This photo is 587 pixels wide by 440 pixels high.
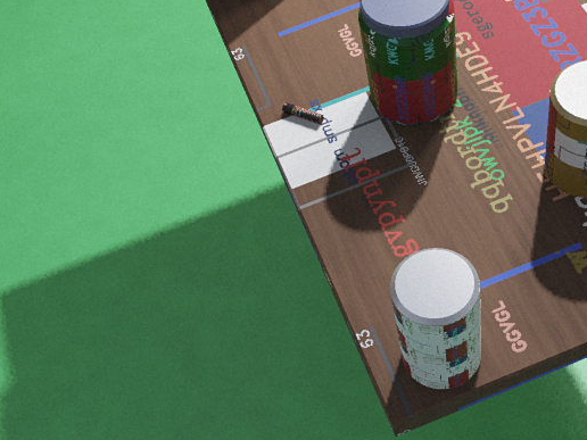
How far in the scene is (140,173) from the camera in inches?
82.42

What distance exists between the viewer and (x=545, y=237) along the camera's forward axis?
83.3 cm

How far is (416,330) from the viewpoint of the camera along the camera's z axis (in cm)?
68.8

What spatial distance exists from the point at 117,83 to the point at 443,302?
1714 millimetres

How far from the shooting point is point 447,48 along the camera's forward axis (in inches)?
33.70

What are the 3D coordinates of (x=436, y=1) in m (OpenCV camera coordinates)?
(0.127, -0.194, 0.827)

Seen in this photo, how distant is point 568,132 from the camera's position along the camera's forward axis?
78.1cm

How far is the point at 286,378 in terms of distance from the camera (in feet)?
5.764

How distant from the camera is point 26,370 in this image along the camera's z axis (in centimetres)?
186.5

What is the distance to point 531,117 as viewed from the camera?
90.9cm

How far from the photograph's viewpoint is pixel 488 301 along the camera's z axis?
808 millimetres

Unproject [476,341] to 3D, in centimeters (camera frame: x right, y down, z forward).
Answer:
(14.2, 9.5, 72.7)

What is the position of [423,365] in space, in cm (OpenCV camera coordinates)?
(10.3, 11.5, 73.7)
